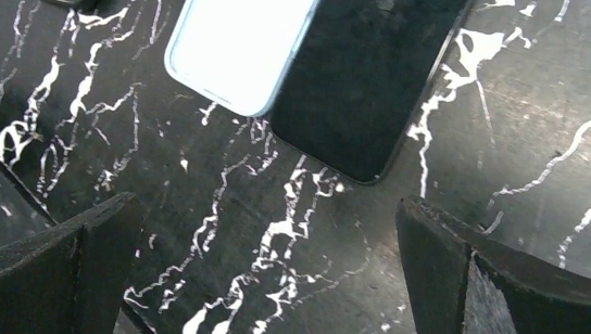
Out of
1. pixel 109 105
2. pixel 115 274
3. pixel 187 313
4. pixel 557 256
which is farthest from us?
pixel 109 105

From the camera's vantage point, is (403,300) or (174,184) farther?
(174,184)

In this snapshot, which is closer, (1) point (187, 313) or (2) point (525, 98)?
(2) point (525, 98)

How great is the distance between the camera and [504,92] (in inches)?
8.51

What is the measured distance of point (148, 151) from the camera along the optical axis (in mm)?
294

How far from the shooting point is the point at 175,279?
28.7cm

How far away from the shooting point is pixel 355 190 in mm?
244

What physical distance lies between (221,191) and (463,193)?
0.132 m

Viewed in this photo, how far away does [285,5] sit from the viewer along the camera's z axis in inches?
9.99

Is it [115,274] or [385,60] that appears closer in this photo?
[115,274]

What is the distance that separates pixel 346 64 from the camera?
0.239m

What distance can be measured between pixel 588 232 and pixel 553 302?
0.167 metres

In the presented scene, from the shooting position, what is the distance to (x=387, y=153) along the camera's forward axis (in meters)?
0.230

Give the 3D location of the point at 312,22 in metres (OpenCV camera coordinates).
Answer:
(0.009, -0.077, 0.247)

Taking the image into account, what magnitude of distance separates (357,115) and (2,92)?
0.277 m

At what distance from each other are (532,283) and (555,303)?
0.046 ft

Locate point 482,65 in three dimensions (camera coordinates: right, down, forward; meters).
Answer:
(0.088, -0.048, 0.220)

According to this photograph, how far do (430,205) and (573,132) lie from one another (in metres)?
0.070

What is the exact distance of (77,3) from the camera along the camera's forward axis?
308 millimetres

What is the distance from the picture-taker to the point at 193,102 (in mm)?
281

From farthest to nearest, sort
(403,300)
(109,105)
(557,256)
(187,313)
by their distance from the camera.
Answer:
(109,105)
(187,313)
(403,300)
(557,256)

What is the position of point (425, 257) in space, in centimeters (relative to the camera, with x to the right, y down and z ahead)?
(3.3, 2.3, 12.1)

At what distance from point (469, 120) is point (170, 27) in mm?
185
